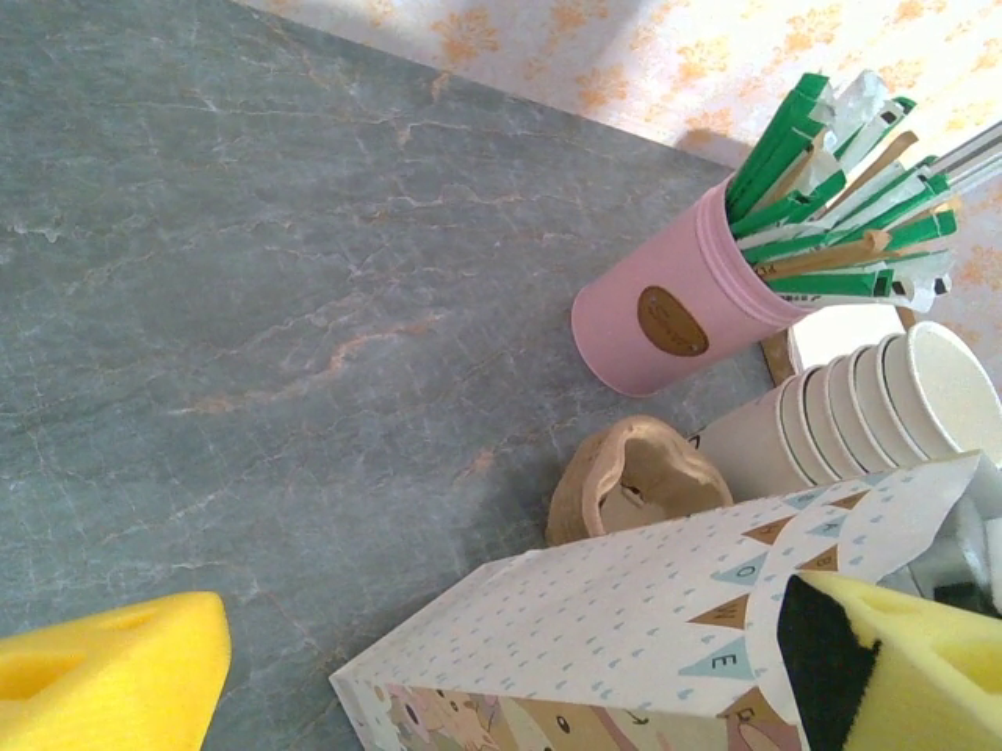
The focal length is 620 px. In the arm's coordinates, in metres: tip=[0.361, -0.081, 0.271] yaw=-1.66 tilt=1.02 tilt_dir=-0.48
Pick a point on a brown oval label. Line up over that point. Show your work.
Brown oval label: pixel (669, 324)
Where the gripper would land: (226, 654)
Offset right in the picture ≈ 0.228 m
Offset up in the picture ≈ 0.203 m
Picture right, in the arm's axes = (cos(yaw), sin(yaw)) = (cos(-1.66), sin(-1.66)) = (-0.089, -0.996)
Picture up, in the arm's axes = (-sin(yaw), cos(yaw)) = (0.996, -0.089)
Move = offset right × picture right + offset up × picture up = 0.228 × (-0.089, -0.996) + 0.203 × (0.996, -0.089) = (0.182, -0.245) m
New position = tip + move = (0.361, -0.081) + (0.182, -0.245) = (0.543, -0.326) m
Length of the move = √(0.182² + (-0.245)²) = 0.305 m
Lined up before moving (within 0.02 m)? 0.305 ≥ 0.02, so no
